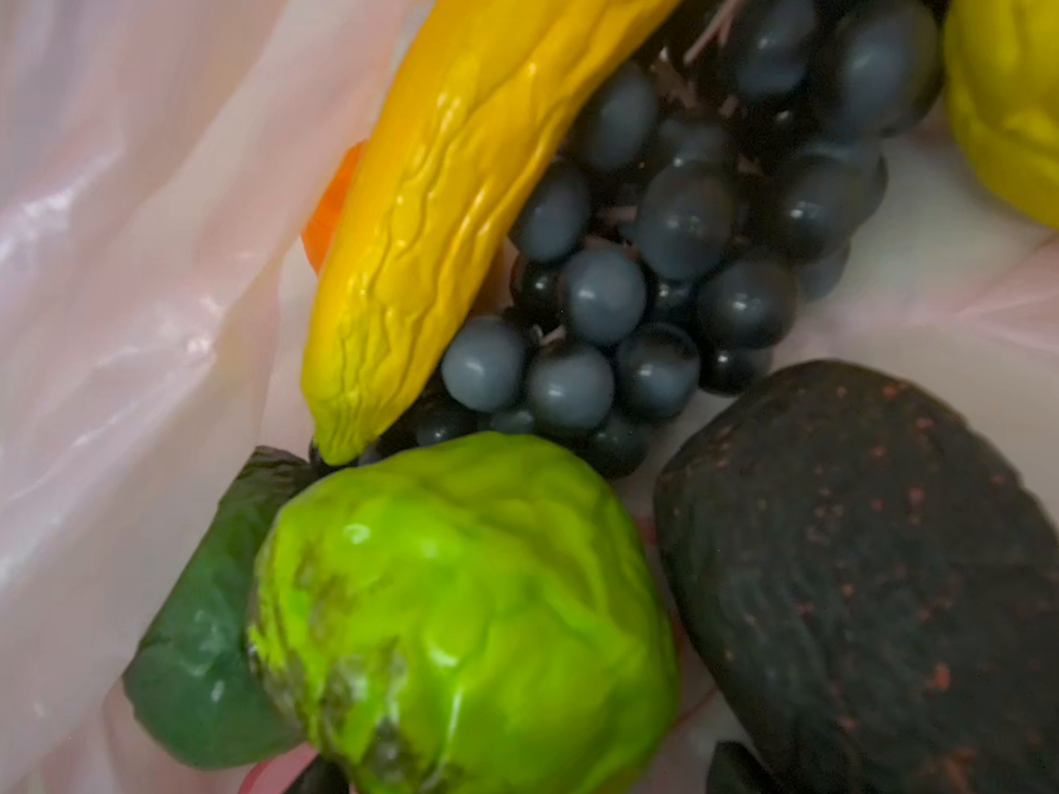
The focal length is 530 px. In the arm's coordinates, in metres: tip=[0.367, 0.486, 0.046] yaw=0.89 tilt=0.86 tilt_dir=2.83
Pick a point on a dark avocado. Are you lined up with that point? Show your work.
Dark avocado: pixel (896, 637)
Where the gripper would land, going straight down: (535, 767)
Error right in the picture ≈ 0.055 m
Error up in the picture ≈ 0.020 m
Picture right, in the arm's axes = (cos(yaw), sin(yaw)) = (cos(0.89), sin(0.89)) = (0.629, 0.777)
Picture up, in the arm's axes = (-sin(yaw), cos(yaw)) = (-0.777, 0.629)
Move = error right × picture right + error up × picture up = 0.055 × (0.629, 0.777) + 0.020 × (-0.777, 0.629) = (0.019, 0.055) m
Target = tip + move = (0.367, 0.486) + (0.019, 0.055) = (0.386, 0.541) m
Distance to move = √(0.019² + 0.055²) = 0.058 m
Lined up (within 0.02 m)? 0.058 ≥ 0.02, so no
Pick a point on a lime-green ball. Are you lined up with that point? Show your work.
Lime-green ball: pixel (463, 654)
Where the gripper would land, going straight down: (535, 767)
Error right in the picture ≈ 0.002 m
Error up in the picture ≈ 0.018 m
Picture right, in the arm's axes = (cos(yaw), sin(yaw)) = (cos(0.89), sin(0.89)) = (0.629, 0.777)
Picture up, in the arm's axes = (-sin(yaw), cos(yaw)) = (-0.777, 0.629)
Move = error right × picture right + error up × picture up = 0.002 × (0.629, 0.777) + 0.018 × (-0.777, 0.629) = (-0.013, 0.013) m
Target = tip + move = (0.367, 0.486) + (-0.013, 0.013) = (0.354, 0.499) m
Distance to move = √((-0.013)² + 0.013²) = 0.018 m
Lined up (within 0.02 m)? 0.018 < 0.02, so yes
